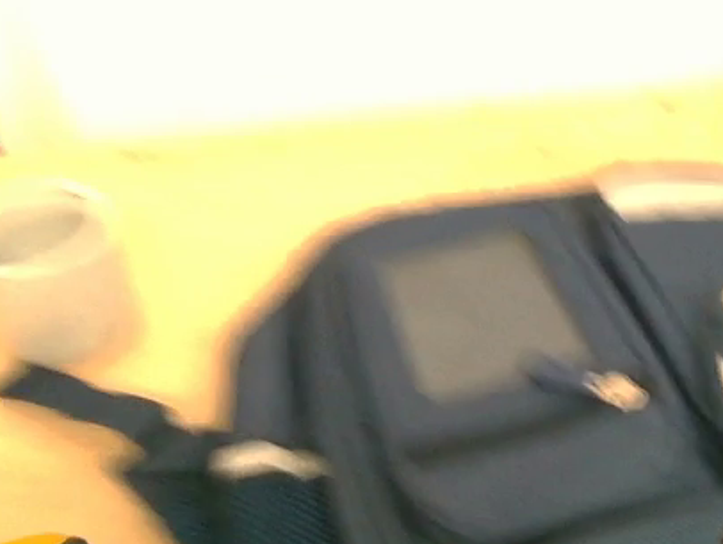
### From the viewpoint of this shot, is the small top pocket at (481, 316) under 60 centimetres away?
Yes.

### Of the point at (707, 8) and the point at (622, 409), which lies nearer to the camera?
The point at (622, 409).

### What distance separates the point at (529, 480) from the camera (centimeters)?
25.6 centimetres.

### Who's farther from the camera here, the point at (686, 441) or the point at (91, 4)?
The point at (91, 4).

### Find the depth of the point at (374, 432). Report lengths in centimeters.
28.3 centimetres.

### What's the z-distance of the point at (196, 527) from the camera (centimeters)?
28.5 centimetres.

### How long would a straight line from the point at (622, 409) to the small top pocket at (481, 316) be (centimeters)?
7.6 centimetres.

